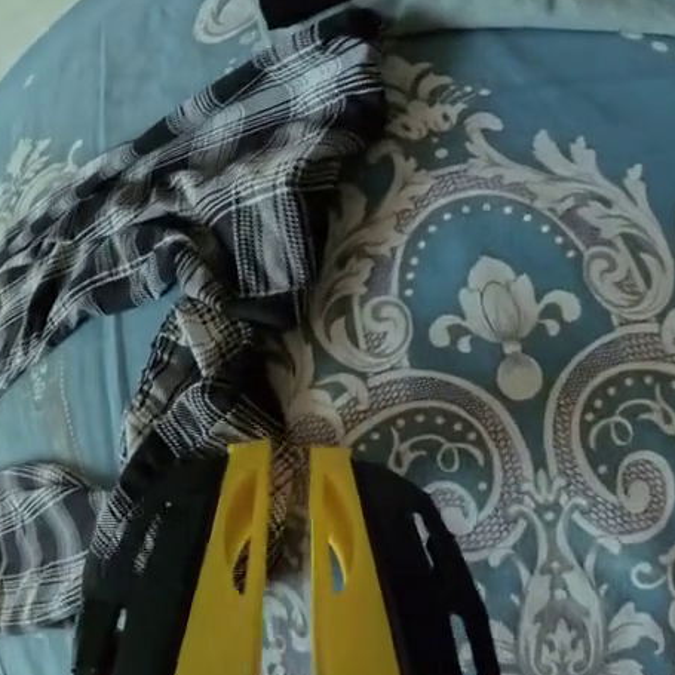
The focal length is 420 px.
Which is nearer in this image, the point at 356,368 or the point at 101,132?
the point at 356,368

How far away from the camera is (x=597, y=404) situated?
14.5 cm

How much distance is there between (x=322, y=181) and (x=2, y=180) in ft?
1.436

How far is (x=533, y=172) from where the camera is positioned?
175 millimetres

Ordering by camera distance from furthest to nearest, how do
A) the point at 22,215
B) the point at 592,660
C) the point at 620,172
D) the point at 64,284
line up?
1. the point at 22,215
2. the point at 64,284
3. the point at 620,172
4. the point at 592,660

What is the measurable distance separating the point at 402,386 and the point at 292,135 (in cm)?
13.1

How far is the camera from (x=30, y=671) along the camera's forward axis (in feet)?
0.680

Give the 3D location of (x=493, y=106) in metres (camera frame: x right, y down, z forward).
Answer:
(0.076, -0.117, 0.190)

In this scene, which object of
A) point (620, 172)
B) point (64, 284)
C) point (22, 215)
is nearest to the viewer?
point (620, 172)

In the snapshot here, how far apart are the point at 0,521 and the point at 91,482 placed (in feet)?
0.487

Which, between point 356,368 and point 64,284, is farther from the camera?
point 64,284

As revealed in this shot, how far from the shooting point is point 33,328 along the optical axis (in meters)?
0.277

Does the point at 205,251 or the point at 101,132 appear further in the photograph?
the point at 101,132

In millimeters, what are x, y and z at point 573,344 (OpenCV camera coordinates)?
(92, -2, 153)

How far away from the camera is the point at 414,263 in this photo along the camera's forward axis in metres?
0.183

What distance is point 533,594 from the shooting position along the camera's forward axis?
0.436 feet

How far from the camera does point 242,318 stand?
187 millimetres

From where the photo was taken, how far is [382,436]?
0.171m

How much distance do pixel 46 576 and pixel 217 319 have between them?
23.9cm

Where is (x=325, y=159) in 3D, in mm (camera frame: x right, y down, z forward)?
(-4, -78, 181)

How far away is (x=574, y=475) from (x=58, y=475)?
307 mm

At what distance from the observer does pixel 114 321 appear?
24.9 centimetres

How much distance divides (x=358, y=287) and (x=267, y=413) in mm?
70
